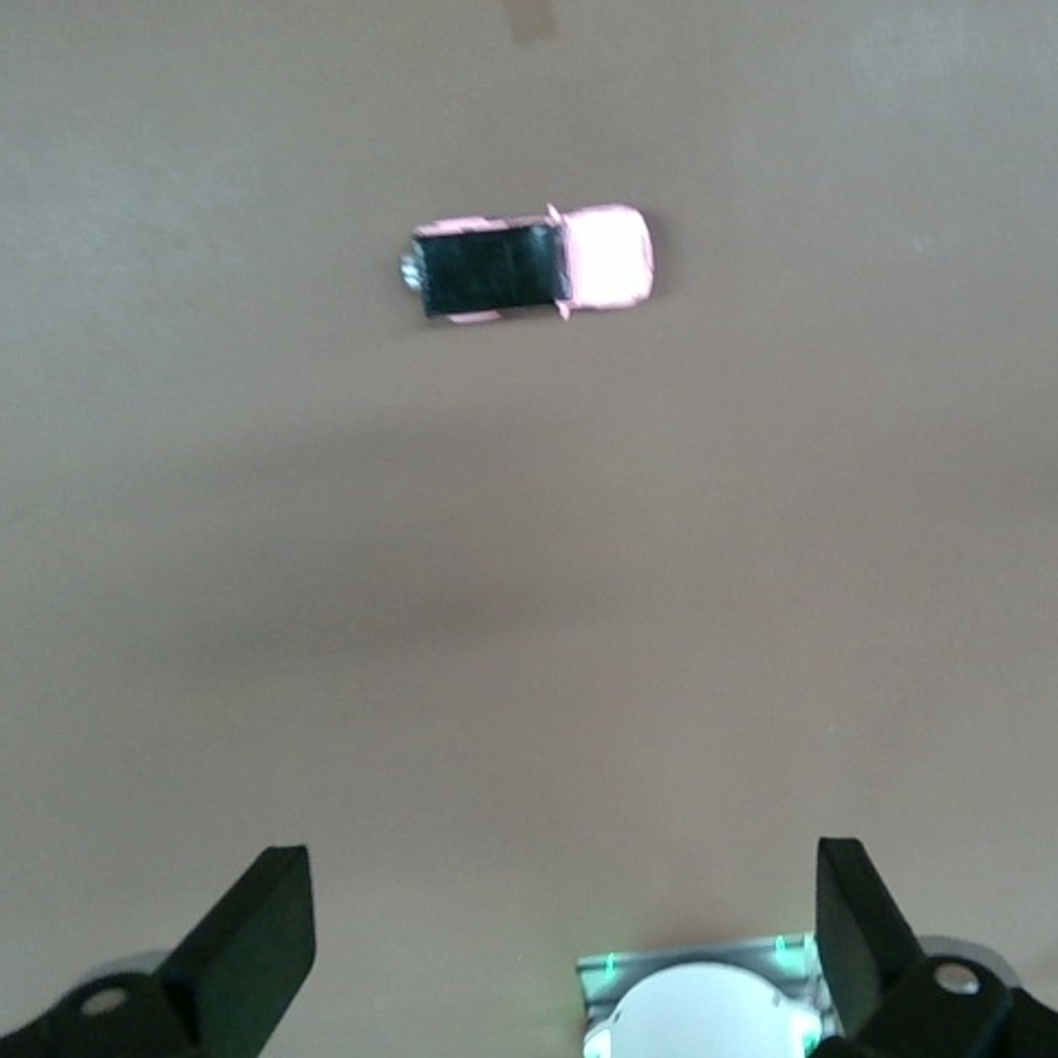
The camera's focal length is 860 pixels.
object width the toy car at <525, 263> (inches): 1.8
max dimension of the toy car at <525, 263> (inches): 5.4
